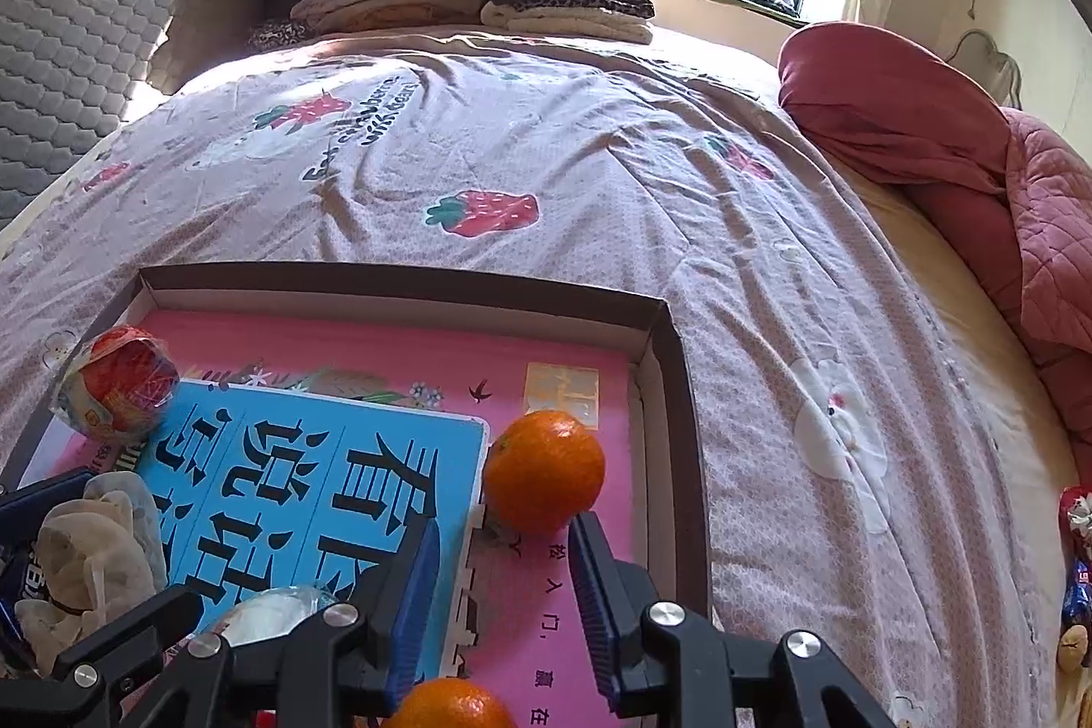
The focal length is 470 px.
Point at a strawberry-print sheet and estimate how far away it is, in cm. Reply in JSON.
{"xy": [513, 144], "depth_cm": 34.2}
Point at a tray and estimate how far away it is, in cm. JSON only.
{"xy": [399, 280], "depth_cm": 20.8}
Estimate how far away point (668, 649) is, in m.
0.06
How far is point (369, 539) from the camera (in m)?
0.16
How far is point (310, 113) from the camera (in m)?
0.38
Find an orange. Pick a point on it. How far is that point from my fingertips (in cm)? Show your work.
Where the fingertips would meet: at (511, 535), depth ≈ 12.9 cm
Orange: at (543, 472), depth ≈ 13.5 cm
Ahead = object depth − fingertip depth = 13.5 − 12.9 = 0.6 cm
Right of the fingertips ≈ 0.9 cm
Down from the fingertips ≈ -1.7 cm
Straight-line distance = √(ahead² + right² + down²) = √(0.6² + 0.9² + (-1.7)²) = 2.0 cm
